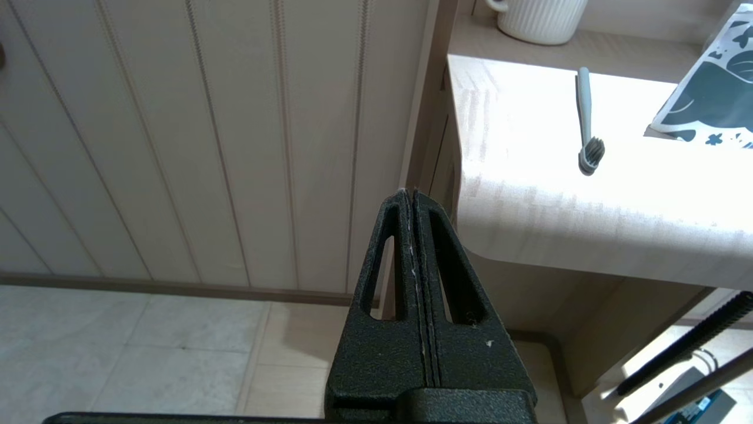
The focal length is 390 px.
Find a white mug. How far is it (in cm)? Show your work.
Location: (539, 21)
Edges: (497, 22), (578, 22)
Apparent size = 578 - 497 = 81 px
Real size ≈ 8.8 cm
Distance = focal length × real size / apparent size = 390 × 8.8 / 81 = 42.4 cm
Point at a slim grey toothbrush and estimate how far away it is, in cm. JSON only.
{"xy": [592, 151], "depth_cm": 26.1}
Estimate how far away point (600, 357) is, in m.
0.857
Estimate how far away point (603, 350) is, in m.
0.848
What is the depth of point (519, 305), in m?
0.965
